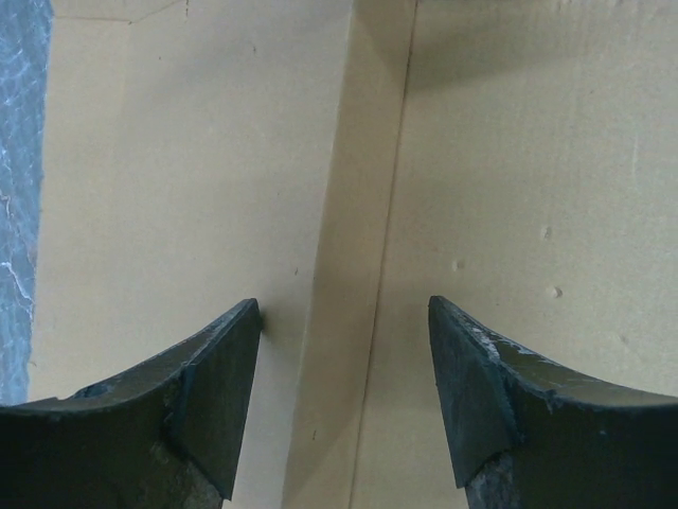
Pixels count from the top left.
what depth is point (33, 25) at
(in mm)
280
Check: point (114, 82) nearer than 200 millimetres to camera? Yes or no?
no
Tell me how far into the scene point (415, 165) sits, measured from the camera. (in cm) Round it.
18
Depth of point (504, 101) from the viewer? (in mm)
164
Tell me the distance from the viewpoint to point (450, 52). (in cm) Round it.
17
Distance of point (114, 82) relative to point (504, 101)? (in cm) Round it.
22
